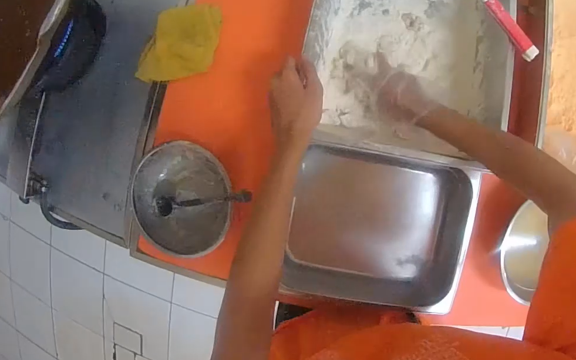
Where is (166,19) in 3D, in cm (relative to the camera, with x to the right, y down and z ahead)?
(-25.5, -30.6, 64.4)

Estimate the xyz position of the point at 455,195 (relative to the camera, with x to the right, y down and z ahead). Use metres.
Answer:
(0.293, 0.035, 0.590)

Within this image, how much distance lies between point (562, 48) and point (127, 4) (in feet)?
3.193

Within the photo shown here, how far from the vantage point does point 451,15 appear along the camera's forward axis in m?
0.606

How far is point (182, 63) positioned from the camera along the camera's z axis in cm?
65.1

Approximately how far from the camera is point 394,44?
0.611 m

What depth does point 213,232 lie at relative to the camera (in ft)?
2.113

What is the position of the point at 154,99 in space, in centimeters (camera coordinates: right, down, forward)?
(-27.2, -14.9, 67.6)

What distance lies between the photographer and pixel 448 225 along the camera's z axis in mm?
601

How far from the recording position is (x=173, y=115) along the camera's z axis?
26.41 inches

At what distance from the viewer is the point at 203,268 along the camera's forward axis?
665mm

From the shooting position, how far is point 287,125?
47.1 cm

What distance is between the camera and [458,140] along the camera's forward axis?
448 millimetres

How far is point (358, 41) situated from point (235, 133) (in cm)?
28.3

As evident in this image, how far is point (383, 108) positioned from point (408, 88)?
53 mm
